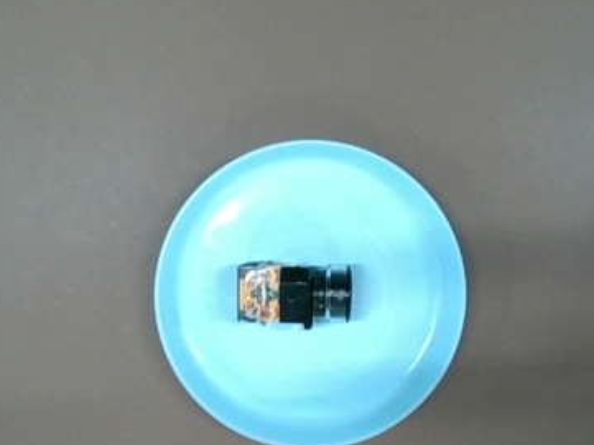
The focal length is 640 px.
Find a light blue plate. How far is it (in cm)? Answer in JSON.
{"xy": [308, 201], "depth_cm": 38.3}
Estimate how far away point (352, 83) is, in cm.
38.0
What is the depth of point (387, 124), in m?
0.384
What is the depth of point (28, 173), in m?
0.390
